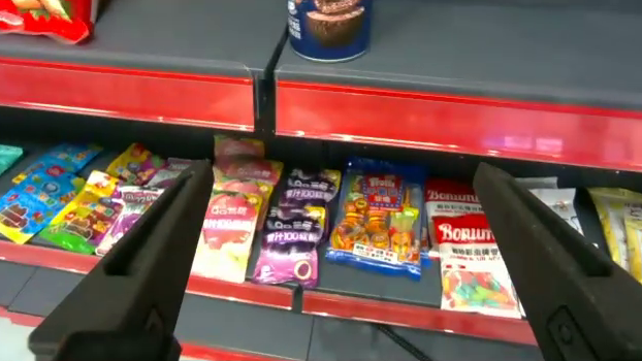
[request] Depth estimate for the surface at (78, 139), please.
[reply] 78.3 centimeters, roughly.
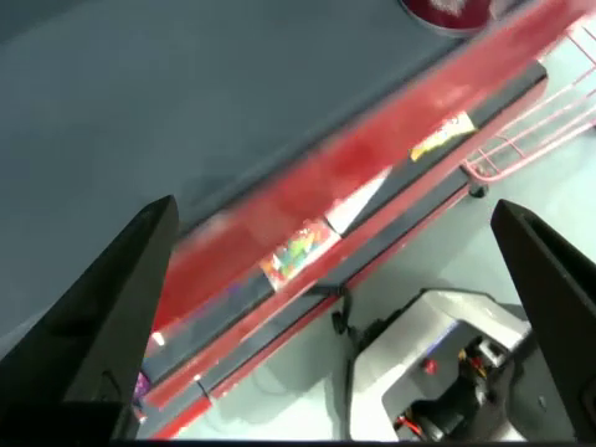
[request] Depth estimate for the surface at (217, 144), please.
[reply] 19.7 centimeters, roughly.
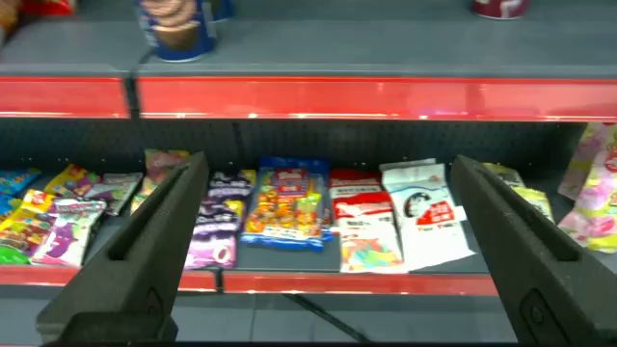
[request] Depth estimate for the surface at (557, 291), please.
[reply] 7.1 centimeters, roughly.
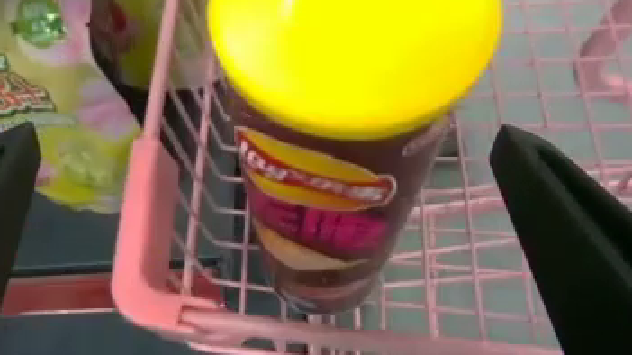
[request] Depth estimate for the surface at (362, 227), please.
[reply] 19.9 centimeters, roughly.
